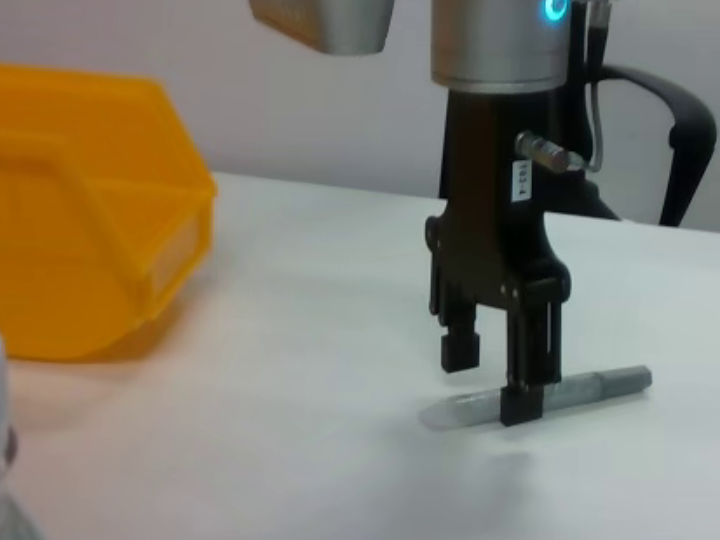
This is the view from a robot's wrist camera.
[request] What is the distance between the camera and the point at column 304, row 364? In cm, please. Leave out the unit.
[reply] 55.0
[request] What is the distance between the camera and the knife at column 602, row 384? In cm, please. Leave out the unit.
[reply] 52.7
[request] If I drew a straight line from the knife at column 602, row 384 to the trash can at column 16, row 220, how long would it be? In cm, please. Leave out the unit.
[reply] 29.1
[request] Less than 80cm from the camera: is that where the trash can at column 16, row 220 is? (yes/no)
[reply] yes
